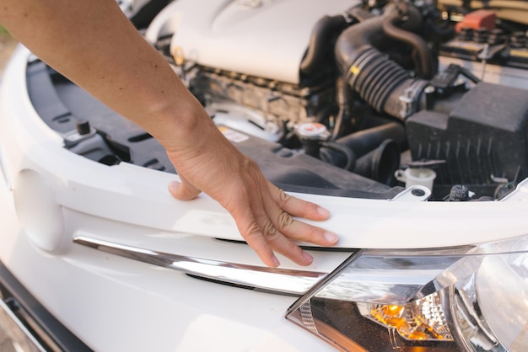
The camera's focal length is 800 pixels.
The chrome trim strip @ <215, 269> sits 1064mm from the camera.
